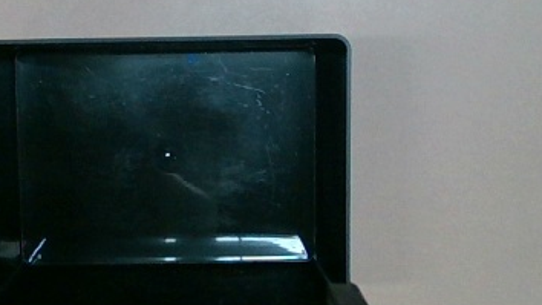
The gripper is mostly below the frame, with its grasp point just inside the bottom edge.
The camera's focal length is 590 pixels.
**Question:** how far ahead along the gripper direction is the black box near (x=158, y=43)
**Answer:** 405 millimetres.

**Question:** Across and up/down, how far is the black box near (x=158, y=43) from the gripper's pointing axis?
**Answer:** Left by 17 millimetres; up by 47 millimetres.

